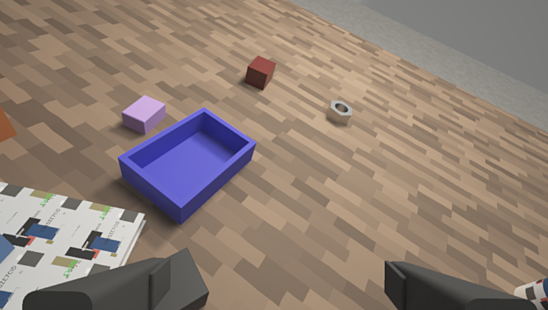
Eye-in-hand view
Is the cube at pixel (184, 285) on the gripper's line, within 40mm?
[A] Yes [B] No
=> [B] No
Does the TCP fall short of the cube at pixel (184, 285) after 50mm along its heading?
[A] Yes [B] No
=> [A] Yes
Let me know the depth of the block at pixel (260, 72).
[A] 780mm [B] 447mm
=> [B] 447mm
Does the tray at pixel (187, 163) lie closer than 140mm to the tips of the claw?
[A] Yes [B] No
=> [B] No
